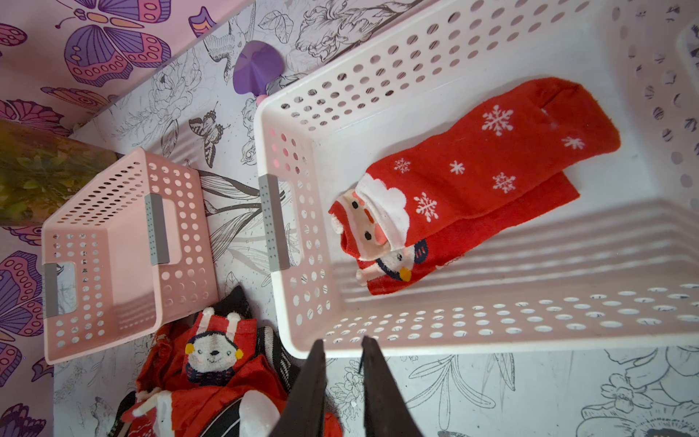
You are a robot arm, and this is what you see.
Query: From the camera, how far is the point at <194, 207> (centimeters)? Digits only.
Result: 35.1
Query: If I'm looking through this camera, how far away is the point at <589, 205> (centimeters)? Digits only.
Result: 18.8
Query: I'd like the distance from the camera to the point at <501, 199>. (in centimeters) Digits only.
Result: 18.8
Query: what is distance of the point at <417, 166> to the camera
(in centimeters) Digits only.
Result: 21.9
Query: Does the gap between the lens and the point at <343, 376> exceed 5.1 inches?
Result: Yes
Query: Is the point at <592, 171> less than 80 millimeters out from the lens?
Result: No
